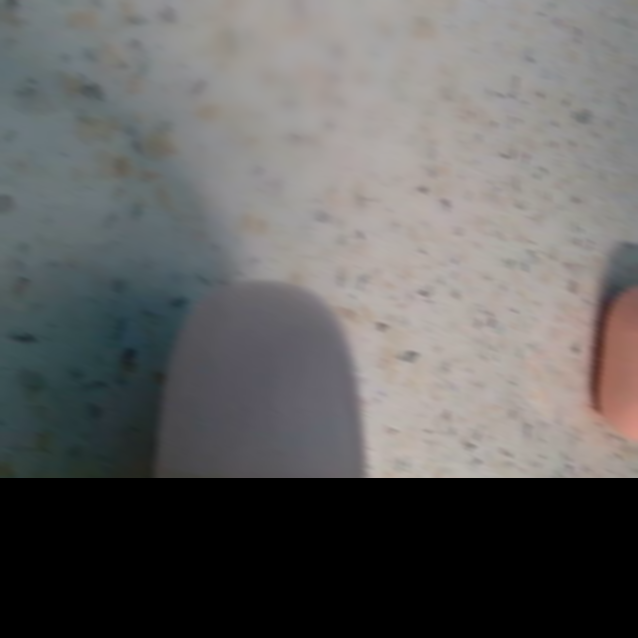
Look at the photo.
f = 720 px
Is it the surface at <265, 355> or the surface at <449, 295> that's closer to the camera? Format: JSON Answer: {"answer": "surface at <265, 355>"}
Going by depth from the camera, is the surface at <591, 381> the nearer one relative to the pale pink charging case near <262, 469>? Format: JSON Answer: {"answer": false}
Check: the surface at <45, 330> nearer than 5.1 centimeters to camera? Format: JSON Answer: {"answer": false}
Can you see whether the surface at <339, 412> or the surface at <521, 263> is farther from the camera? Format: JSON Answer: {"answer": "surface at <521, 263>"}
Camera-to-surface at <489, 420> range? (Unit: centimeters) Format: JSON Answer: {"answer_cm": 16.4}
